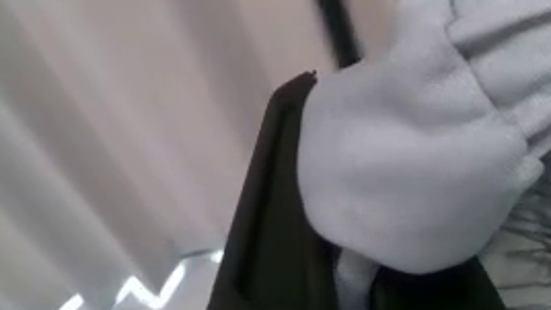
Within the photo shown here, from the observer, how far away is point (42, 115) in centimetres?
137.8

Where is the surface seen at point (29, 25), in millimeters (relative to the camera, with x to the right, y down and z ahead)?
(-471, -248, 1253)

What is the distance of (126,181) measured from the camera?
5.099 feet

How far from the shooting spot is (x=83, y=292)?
1.753m

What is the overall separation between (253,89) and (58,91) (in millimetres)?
401

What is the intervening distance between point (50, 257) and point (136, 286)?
0.241 metres

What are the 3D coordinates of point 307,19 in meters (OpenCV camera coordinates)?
(0.059, -0.264, 1.281)

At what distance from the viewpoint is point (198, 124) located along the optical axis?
4.710 ft

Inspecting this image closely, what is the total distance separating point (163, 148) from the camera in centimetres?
149.1

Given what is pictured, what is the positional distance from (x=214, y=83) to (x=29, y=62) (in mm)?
367

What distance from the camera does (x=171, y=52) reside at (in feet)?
4.277

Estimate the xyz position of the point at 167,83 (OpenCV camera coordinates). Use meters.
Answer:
(-0.223, -0.148, 1.358)

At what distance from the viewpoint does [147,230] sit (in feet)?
5.464

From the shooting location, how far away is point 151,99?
4.554 feet

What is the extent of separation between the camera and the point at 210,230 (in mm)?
1663
